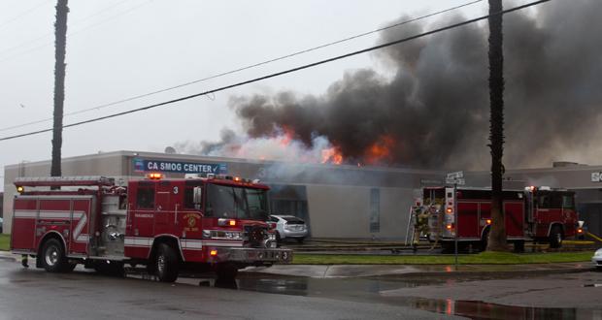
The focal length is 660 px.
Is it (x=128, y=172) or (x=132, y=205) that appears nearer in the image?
(x=132, y=205)

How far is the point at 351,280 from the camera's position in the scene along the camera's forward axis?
14977mm

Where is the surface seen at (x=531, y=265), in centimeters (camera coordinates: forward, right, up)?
(1902, 660, -301)

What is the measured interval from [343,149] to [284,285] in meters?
24.9

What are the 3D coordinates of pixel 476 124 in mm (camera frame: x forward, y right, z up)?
(35469, 9351, 1891)

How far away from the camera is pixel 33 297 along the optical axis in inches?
432

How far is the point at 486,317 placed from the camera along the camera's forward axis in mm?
9766

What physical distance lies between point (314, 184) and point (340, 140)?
137 inches

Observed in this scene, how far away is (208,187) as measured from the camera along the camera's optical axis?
1394 centimetres

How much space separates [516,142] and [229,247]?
92.0 ft

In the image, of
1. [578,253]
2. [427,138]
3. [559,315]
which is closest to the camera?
[559,315]

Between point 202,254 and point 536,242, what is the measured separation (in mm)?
18650

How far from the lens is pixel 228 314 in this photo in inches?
366

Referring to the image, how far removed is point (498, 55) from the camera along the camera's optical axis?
19594 mm

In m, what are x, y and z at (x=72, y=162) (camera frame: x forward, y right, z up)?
(34.09, -11.73, -0.12)

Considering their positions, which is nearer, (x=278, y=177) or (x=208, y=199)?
(x=208, y=199)

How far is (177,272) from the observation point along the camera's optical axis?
14.2 metres

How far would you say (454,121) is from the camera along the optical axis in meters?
35.2

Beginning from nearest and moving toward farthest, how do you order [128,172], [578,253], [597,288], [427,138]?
[597,288] < [578,253] < [128,172] < [427,138]

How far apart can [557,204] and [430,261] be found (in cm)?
1006

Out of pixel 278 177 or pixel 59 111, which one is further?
pixel 278 177

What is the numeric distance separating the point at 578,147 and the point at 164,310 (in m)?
32.1

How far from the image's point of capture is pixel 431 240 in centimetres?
2408
